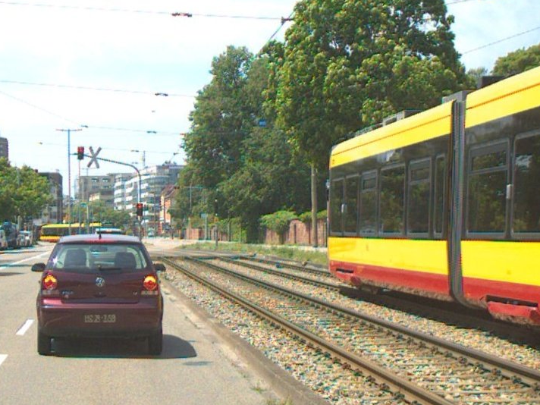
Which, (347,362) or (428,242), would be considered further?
(428,242)

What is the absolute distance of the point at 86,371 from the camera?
13607 millimetres

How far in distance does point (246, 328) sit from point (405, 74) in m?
49.5

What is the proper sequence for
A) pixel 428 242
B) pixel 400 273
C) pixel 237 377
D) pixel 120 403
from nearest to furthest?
pixel 120 403, pixel 237 377, pixel 428 242, pixel 400 273

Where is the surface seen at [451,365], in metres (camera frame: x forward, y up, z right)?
(14.63, -1.82, 2.10)

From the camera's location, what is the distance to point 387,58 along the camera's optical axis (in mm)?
63379

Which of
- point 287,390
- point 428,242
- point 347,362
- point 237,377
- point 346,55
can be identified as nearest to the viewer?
point 287,390

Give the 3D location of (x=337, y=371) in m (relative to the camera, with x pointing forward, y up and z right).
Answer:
(13.77, -1.79, 0.74)

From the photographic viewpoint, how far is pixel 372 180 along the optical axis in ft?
84.0

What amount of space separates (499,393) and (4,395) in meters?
4.76

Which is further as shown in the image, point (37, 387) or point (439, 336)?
point (439, 336)

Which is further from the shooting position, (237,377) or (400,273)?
(400,273)

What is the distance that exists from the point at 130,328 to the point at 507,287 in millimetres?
5320

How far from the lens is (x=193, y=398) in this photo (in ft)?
38.1

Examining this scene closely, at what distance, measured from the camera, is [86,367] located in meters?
14.3

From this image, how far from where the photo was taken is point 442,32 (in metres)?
69.5

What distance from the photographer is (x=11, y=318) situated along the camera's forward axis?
21304 millimetres

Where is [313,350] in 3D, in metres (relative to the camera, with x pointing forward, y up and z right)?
(16.27, -1.85, 0.57)

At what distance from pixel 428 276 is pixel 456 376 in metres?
7.47

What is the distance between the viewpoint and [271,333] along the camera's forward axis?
18603 mm

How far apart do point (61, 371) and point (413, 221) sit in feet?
32.3

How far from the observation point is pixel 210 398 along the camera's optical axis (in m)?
11.6

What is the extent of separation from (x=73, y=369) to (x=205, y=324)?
278 inches
